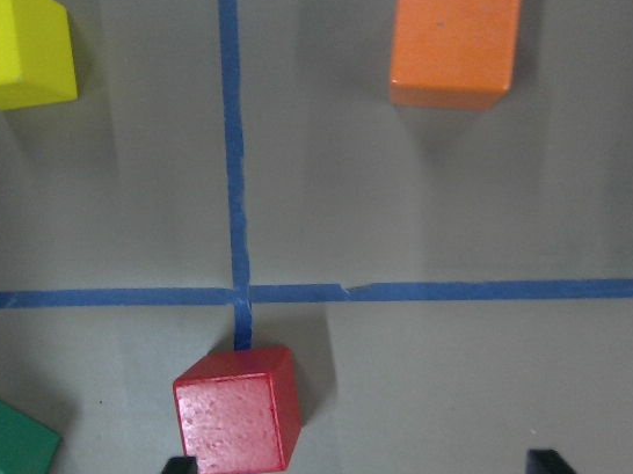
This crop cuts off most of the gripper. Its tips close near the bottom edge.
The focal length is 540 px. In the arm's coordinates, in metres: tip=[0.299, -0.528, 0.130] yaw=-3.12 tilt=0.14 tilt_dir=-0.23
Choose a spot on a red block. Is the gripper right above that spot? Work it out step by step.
Red block: at (235, 398)
Spot straight below the gripper: (376, 363)
Gap right in the picture ~ -0.063 m
Gap up in the picture ~ -0.006 m
Picture right, in the arm's axes = (cos(yaw), sin(yaw)) = (cos(-3.12), sin(-3.12)) = (-1.000, -0.022)
Picture up, in the arm's axes = (-sin(yaw), cos(yaw)) = (0.022, -1.000)
Move = gap right * picture right + gap up * picture up = -0.063 * (-1.000, -0.022) + (-0.006) * (0.022, -1.000) = (0.063, 0.007) m
Goal = tip + move = (0.299, -0.528) + (0.063, 0.007) = (0.362, -0.521) m
Distance to move = sqrt(0.063**2 + 0.007**2) = 0.063 m
Lined up (within 0.02 m)? 0.063 >= 0.02, so no
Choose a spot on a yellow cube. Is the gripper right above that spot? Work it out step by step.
Yellow cube: at (8, 44)
Spot straight below the gripper: (376, 363)
Gap right in the picture ~ -0.164 m
Gap up in the picture ~ 0.161 m
Picture right, in the arm's axes = (cos(yaw), sin(yaw)) = (cos(-3.12), sin(-3.12)) = (-1.000, -0.022)
Picture up, in the arm's axes = (-sin(yaw), cos(yaw)) = (0.022, -1.000)
Move = gap right * picture right + gap up * picture up = -0.164 * (-1.000, -0.022) + 0.161 * (0.022, -1.000) = (0.168, -0.157) m
Goal = tip + move = (0.299, -0.528) + (0.168, -0.157) = (0.467, -0.685) m
Distance to move = sqrt(0.168**2 + (-0.157)**2) = 0.230 m
Lined up (within 0.02 m)? 0.230 >= 0.02, so no
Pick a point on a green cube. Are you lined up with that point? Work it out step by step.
Green cube: at (0, 450)
Spot straight below the gripper: (376, 363)
Gap right in the picture ~ -0.198 m
Gap up in the picture ~ -0.041 m
Picture right, in the arm's axes = (cos(yaw), sin(yaw)) = (cos(-3.12), sin(-3.12)) = (-1.000, -0.022)
Picture up, in the arm's axes = (-sin(yaw), cos(yaw)) = (0.022, -1.000)
Move = gap right * picture right + gap up * picture up = -0.198 * (-1.000, -0.022) + (-0.041) * (0.022, -1.000) = (0.197, 0.045) m
Goal = tip + move = (0.299, -0.528) + (0.197, 0.045) = (0.496, -0.483) m
Distance to move = sqrt(0.197**2 + 0.045**2) = 0.202 m
Lined up (within 0.02 m)? 0.202 >= 0.02, so no
